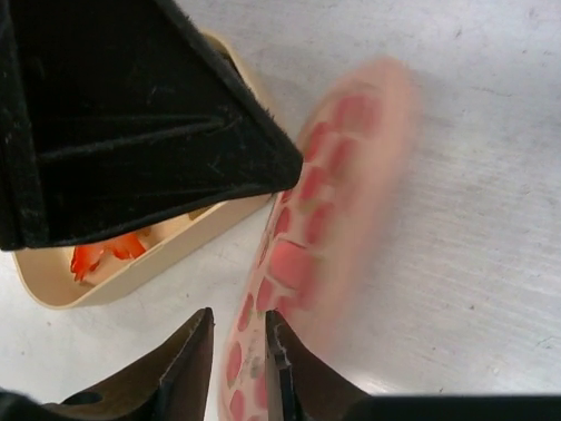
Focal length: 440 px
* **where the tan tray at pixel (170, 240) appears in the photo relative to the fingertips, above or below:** Above.
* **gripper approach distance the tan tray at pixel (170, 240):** 0.075 meters.
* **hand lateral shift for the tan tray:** Left by 0.039 meters.
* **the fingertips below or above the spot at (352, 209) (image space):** Below.
